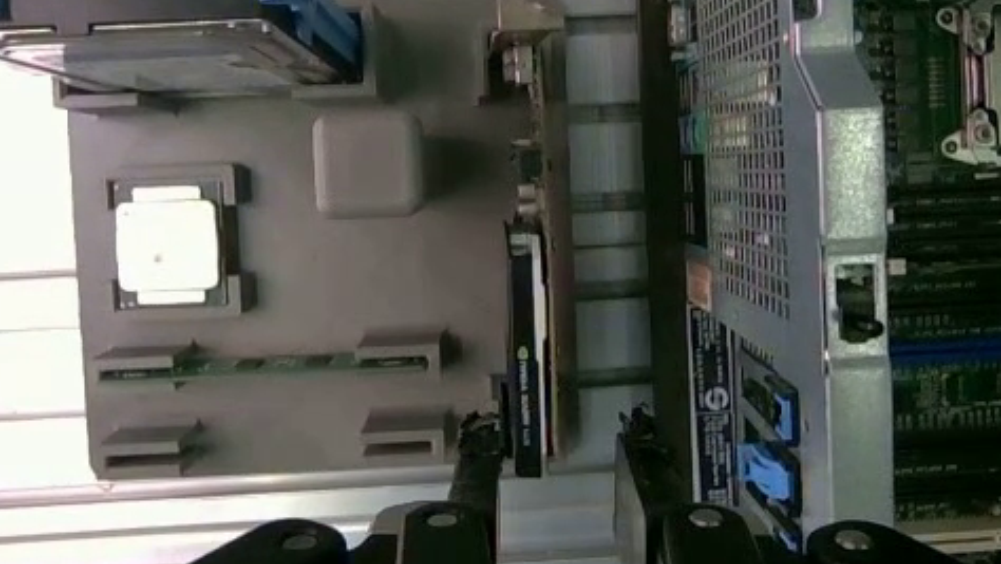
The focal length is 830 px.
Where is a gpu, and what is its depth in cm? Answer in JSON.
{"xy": [526, 322], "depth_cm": 29.6}
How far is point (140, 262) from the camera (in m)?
0.35
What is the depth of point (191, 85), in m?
0.32
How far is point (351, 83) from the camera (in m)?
0.33
